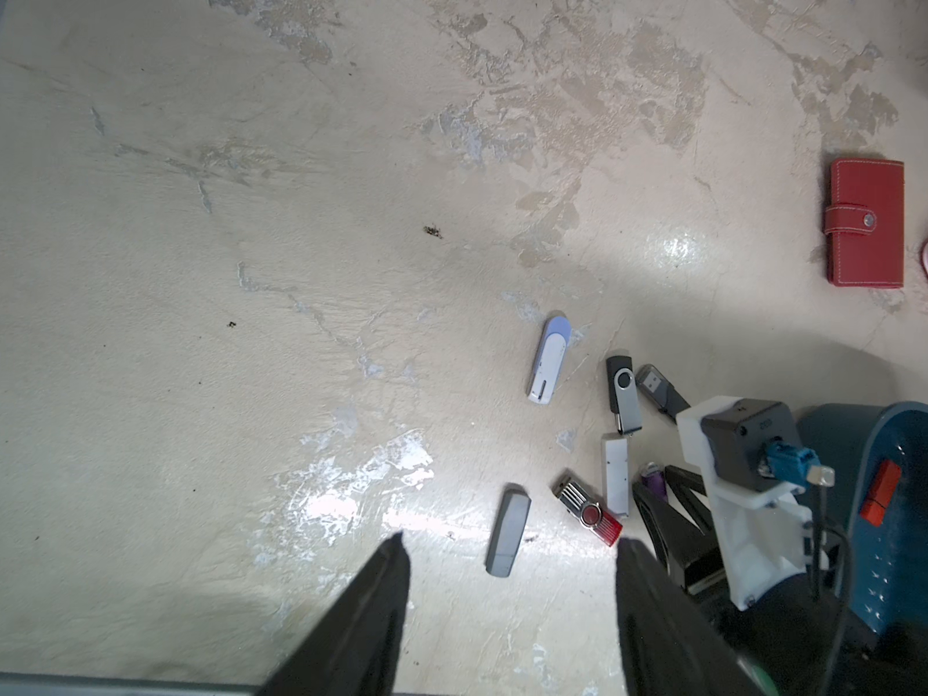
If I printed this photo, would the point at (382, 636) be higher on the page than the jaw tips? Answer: no
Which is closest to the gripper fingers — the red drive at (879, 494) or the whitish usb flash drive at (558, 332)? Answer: the whitish usb flash drive
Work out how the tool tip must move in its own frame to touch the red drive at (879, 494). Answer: right 32.8 cm, down 19.1 cm, forward 19.6 cm
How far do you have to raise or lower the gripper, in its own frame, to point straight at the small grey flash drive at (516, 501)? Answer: down 12.7 cm
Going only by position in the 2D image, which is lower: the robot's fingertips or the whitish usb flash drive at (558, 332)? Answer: the robot's fingertips
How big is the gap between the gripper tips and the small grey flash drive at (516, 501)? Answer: 18.3 cm
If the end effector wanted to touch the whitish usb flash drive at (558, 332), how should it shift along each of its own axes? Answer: right 2.6 cm, down 3.3 cm, forward 18.9 cm
